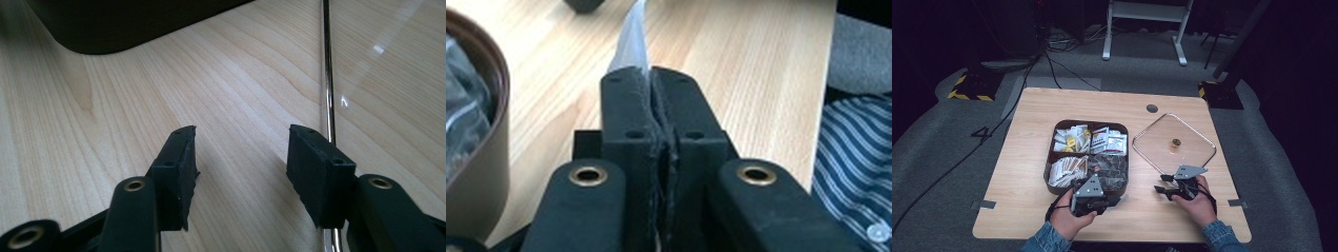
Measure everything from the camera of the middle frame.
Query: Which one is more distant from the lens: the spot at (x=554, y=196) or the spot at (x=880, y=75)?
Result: The spot at (x=880, y=75)
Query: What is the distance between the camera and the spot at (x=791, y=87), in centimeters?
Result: 28 cm
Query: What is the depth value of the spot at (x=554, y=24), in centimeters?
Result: 26 cm
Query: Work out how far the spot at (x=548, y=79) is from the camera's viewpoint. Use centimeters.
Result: 23 cm
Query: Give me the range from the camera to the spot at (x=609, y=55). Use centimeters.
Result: 25 cm
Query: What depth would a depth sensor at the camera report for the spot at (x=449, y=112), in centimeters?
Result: 14 cm
